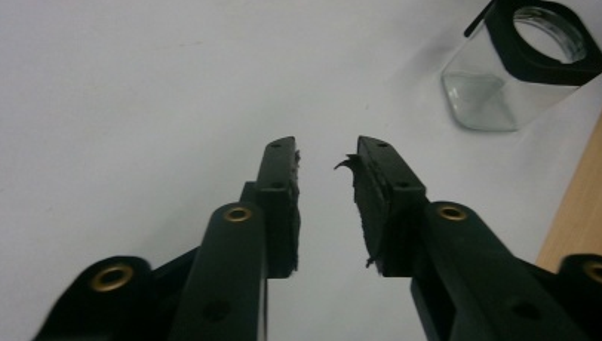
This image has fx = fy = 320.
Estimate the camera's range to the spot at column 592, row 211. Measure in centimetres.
roughly 27.5 centimetres
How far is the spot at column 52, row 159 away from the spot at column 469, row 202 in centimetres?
roughly 29.9 centimetres
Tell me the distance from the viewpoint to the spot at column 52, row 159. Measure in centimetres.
roughly 20.7 centimetres
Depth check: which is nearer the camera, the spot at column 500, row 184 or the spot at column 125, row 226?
the spot at column 125, row 226
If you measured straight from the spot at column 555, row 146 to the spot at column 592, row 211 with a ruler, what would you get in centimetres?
roughly 6.4 centimetres
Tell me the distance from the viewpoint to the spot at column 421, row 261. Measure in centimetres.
roughly 7.9 centimetres
